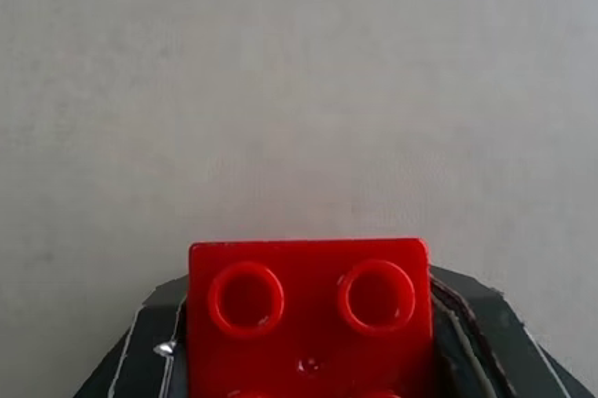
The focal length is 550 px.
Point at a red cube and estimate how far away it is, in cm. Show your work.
Location: (310, 347)
Edge pixels: (189, 367), (434, 362)
Span in the image = √((434 − 189)² + (367 − 362)²) = 245 px
Real span ≈ 3.2 cm
Depth = focal length × real span / span in the image = 550 × 3.2 / 245 = 7.2 cm
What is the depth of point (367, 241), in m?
0.073
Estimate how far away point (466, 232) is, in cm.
10.6
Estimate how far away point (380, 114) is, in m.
0.112
